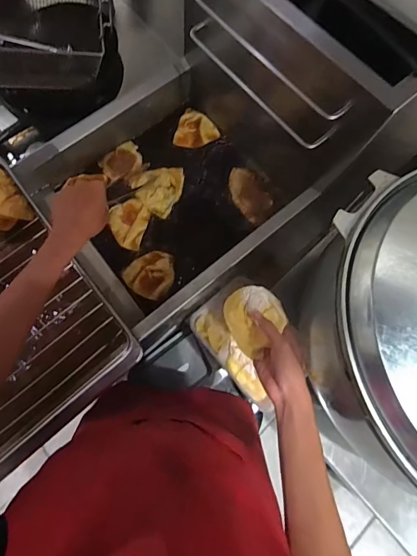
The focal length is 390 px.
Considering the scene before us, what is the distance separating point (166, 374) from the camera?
100.2 centimetres

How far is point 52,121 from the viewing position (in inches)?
36.29

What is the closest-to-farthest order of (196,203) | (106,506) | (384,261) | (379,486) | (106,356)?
(106,506)
(384,261)
(106,356)
(196,203)
(379,486)

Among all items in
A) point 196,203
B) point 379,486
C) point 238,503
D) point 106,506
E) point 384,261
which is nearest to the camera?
point 106,506

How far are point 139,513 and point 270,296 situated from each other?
1.181 feet

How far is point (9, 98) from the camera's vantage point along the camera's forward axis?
2.667 feet

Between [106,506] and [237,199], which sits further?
[237,199]

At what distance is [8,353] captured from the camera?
453mm

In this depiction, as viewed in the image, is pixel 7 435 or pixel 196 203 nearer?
pixel 7 435

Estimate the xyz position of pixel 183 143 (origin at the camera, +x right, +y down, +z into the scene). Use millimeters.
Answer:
(-56, -302, 816)

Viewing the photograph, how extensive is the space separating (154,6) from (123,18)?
10.2cm

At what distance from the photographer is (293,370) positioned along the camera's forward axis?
1.834 ft

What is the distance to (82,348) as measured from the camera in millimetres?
601

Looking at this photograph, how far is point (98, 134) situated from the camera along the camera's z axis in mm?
769

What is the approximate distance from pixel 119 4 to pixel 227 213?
0.762 m

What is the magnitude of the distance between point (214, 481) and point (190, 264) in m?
0.411

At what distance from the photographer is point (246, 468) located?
0.510 metres

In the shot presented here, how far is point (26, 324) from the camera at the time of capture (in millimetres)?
467

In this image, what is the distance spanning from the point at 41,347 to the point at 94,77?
0.572 meters

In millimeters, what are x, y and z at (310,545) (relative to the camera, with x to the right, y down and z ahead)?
(101, 264, 473)

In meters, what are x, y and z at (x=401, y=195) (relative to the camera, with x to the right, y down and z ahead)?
(0.277, -0.126, 0.579)

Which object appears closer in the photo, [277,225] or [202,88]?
[277,225]

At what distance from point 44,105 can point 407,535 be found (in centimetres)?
118.9
